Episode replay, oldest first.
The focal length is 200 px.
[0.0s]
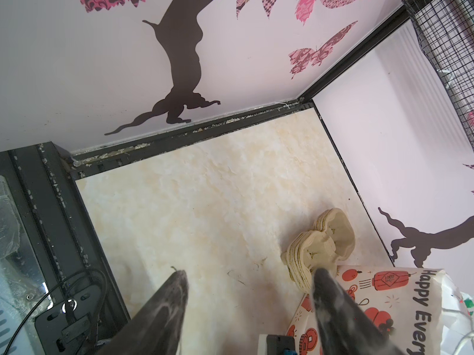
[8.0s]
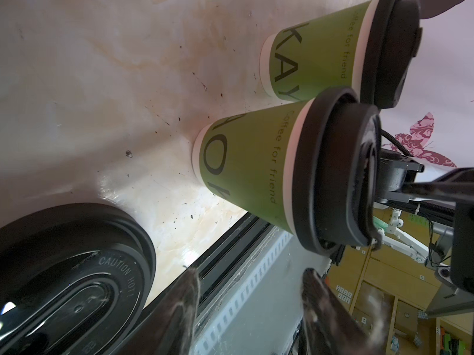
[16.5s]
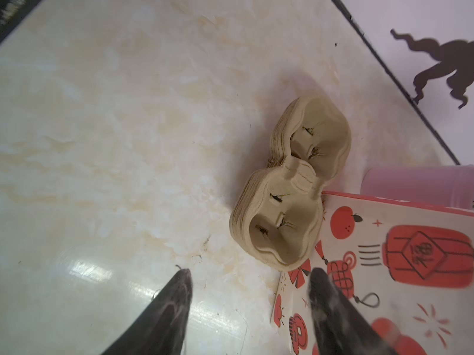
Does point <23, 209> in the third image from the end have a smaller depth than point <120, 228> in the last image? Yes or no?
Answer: no
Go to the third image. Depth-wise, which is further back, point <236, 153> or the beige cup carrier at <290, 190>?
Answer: point <236, 153>
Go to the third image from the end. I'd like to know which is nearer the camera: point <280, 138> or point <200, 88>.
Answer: point <200, 88>
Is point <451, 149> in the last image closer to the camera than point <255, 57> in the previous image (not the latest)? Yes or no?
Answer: no
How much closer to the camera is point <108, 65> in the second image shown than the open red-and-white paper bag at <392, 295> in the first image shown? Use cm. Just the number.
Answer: 20
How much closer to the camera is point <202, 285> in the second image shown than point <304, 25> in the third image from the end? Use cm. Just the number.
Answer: 14
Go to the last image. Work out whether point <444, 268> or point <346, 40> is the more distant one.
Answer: point <346, 40>
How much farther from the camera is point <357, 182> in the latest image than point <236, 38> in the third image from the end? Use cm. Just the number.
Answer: 7
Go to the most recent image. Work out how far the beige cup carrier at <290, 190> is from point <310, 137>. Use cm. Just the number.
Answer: 9
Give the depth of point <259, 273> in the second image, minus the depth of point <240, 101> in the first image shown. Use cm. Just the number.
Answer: -23
